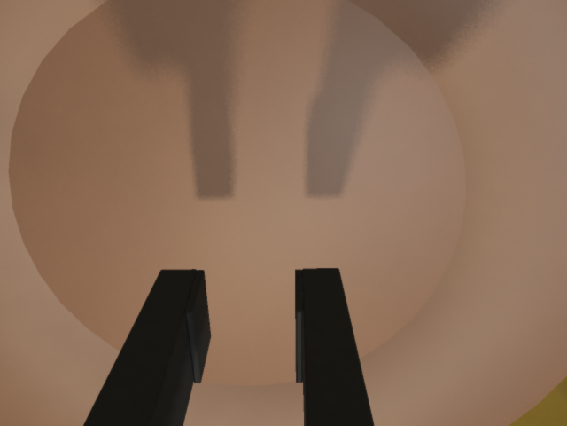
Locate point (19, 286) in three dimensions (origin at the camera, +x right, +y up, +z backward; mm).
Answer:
(-82, -23, -154)

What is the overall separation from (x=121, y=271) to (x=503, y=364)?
0.125m

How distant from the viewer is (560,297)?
0.479ft

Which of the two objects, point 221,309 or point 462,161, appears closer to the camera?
point 462,161

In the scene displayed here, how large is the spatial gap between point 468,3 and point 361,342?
10.6 centimetres

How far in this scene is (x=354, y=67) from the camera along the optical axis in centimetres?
12.6

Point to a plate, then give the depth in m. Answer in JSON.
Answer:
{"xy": [270, 169], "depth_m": 0.138}

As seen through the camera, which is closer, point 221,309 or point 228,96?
point 228,96

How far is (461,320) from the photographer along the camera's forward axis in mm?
156

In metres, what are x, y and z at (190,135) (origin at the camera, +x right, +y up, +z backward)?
(-0.025, 0.021, -0.134)

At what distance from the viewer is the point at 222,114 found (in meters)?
0.132

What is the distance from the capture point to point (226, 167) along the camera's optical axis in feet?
0.453

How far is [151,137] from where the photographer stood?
135 millimetres

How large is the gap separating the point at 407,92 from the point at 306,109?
2.7cm

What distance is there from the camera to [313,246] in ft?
0.489

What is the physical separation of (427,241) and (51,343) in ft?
0.407

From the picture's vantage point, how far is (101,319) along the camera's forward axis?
0.162 metres
